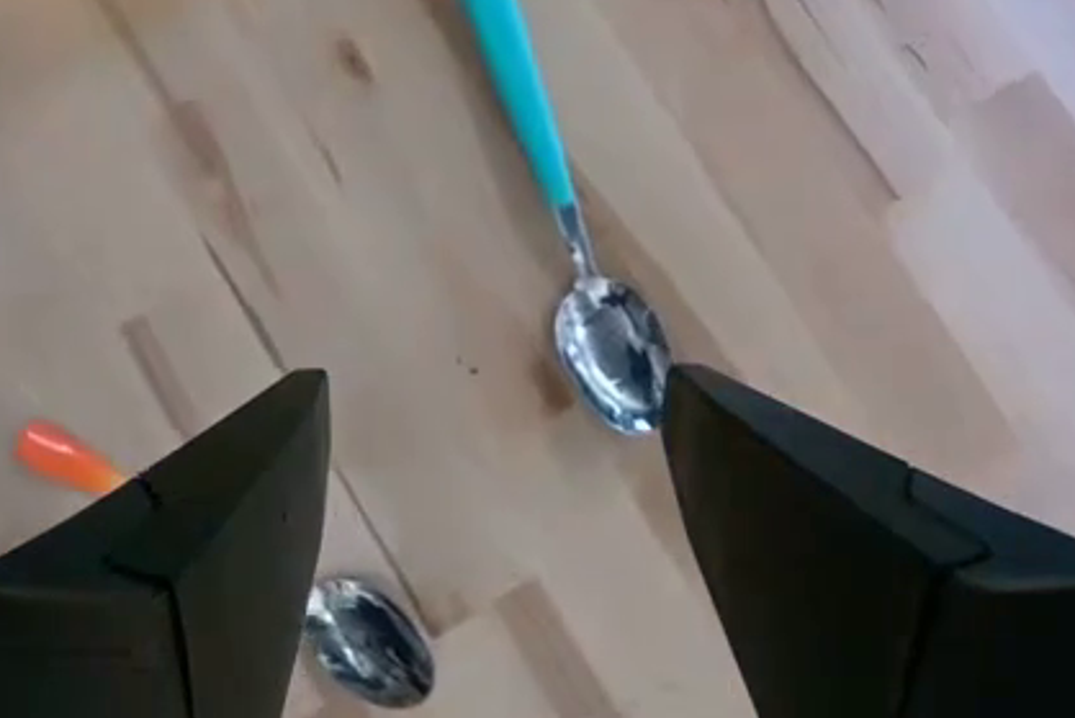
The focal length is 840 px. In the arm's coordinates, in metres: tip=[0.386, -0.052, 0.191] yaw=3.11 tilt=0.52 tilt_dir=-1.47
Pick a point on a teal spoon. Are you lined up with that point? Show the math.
Teal spoon: pixel (536, 137)
Going straight down, the gripper lands at: (503, 402)
Offset right in the picture ≈ 0.012 m
Offset up in the picture ≈ 0.095 m
Picture right, in the arm's axes = (cos(yaw), sin(yaw)) = (cos(3.11), sin(3.11)) = (-1.000, 0.032)
Picture up, in the arm's axes = (-sin(yaw), cos(yaw)) = (-0.032, -1.000)
Move = offset right * picture right + offset up * picture up = 0.012 * (-1.000, 0.032) + 0.095 * (-0.032, -1.000) = (-0.015, -0.095) m
Goal = tip + move = (0.386, -0.052) + (-0.015, -0.095) = (0.371, -0.147) m
Length of the move = sqrt((-0.015)^2 + (-0.095)^2) = 0.096 m
Lined up (within 0.02 m)? 0.096 >= 0.02, so no
